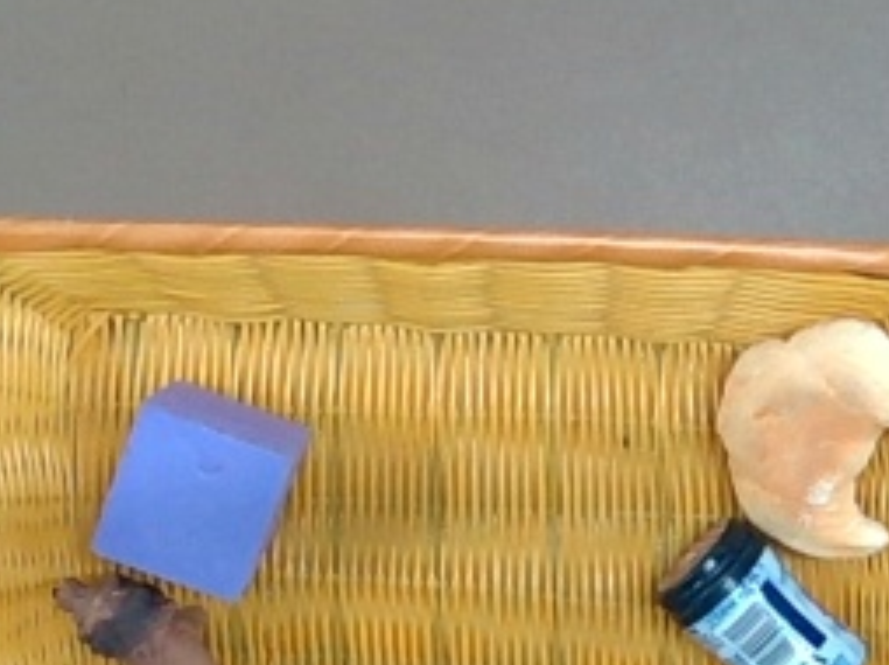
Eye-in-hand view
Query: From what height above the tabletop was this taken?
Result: Roughly 572 mm.
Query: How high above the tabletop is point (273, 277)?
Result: Roughly 47 mm.
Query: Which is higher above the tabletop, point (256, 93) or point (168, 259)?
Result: Point (168, 259).
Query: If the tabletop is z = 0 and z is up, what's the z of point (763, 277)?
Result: Roughly 56 mm.
